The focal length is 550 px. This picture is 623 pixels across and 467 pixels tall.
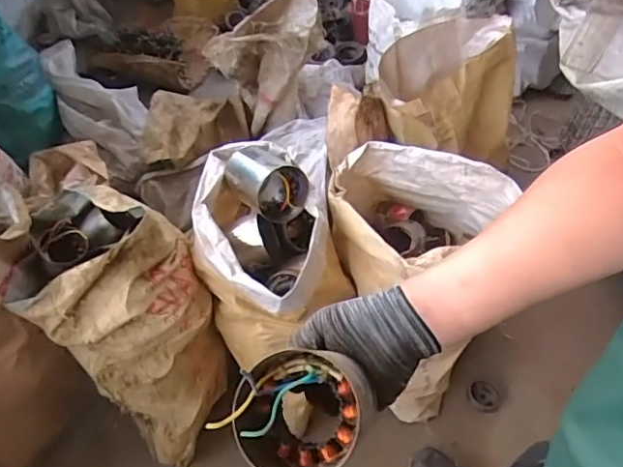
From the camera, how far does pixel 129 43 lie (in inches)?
97.02

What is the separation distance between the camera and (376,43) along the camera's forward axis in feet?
5.993

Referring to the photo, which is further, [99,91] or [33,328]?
[99,91]

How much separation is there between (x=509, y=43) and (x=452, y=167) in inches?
16.73

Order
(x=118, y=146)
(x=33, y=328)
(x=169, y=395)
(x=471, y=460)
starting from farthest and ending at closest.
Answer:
1. (x=118, y=146)
2. (x=471, y=460)
3. (x=169, y=395)
4. (x=33, y=328)

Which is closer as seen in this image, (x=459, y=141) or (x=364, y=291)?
(x=364, y=291)

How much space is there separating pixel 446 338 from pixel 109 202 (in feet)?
2.785

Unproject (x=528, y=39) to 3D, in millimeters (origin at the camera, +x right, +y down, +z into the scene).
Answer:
(913, -818, 2308)

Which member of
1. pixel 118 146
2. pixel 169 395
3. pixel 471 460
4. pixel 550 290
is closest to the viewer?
pixel 550 290

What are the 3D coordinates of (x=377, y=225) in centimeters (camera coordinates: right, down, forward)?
(16.4, -1.9, 136.8)

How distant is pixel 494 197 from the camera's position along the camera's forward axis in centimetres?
115.7

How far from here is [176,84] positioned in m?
2.495

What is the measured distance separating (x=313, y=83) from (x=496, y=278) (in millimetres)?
1732

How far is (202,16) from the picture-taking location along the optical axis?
269.6cm

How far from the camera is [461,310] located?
0.482 m

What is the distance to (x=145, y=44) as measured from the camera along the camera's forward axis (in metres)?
2.471

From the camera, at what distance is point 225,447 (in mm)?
1324

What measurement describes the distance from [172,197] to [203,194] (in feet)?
2.008

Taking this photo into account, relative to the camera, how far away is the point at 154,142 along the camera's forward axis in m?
1.785

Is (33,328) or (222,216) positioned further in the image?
(222,216)

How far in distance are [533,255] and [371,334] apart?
15.3cm

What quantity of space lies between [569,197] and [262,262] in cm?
77.8

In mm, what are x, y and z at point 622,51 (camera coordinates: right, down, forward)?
(891, -521, 1573)
